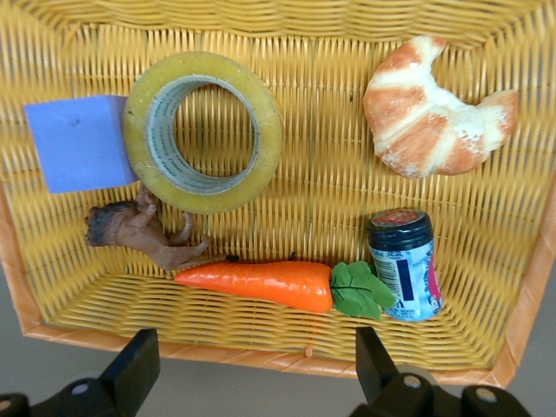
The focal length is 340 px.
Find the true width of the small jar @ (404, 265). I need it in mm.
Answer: about 41 millimeters
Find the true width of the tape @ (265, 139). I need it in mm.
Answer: about 111 millimeters
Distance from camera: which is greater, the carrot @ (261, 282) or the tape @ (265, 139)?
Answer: the carrot
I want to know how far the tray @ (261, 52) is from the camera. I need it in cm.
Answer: about 25.9 centimeters
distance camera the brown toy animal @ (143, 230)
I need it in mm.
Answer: about 280 millimeters
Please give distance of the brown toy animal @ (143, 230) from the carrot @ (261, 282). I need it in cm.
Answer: about 10.7 centimeters
